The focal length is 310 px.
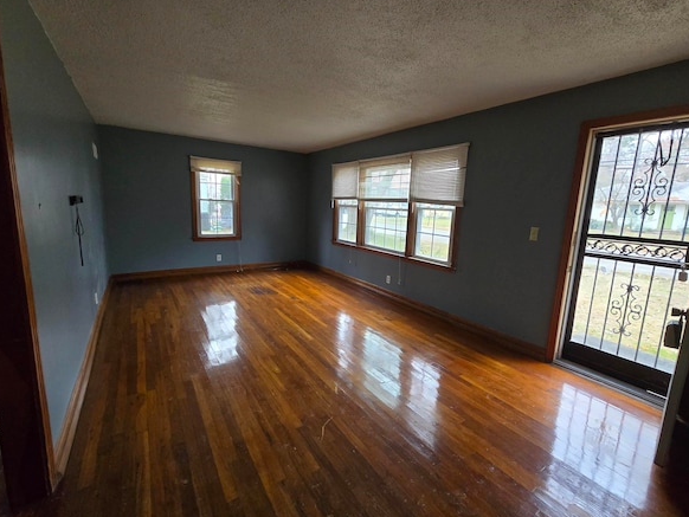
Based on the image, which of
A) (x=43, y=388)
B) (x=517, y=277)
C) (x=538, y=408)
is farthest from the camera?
(x=517, y=277)

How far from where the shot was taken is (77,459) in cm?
165

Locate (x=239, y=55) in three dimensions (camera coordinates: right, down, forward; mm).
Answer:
(-733, -1437, 2213)

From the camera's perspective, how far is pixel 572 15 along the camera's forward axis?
1577 millimetres

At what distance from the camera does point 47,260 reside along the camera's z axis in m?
1.68

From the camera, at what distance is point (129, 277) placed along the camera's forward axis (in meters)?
5.08

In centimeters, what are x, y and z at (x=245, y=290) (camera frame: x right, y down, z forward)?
(-148, 48, 475)

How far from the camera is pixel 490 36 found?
1802mm

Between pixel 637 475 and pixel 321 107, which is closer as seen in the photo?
pixel 637 475

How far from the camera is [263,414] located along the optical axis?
6.60 feet

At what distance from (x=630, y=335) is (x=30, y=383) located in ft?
12.6

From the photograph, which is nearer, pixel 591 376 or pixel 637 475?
pixel 637 475

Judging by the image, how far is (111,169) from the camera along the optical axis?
15.6 ft

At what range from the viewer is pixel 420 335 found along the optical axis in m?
3.29

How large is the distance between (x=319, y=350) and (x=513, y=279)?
6.58 feet

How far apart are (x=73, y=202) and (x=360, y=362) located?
8.35 ft

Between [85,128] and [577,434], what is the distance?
508cm

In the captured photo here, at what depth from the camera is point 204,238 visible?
557cm

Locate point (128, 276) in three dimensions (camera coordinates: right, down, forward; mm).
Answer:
(-3419, 277, 5070)

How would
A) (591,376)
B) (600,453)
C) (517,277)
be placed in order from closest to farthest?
(600,453)
(591,376)
(517,277)

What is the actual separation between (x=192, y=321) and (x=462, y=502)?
3063mm

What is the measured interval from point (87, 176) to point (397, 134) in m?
3.61
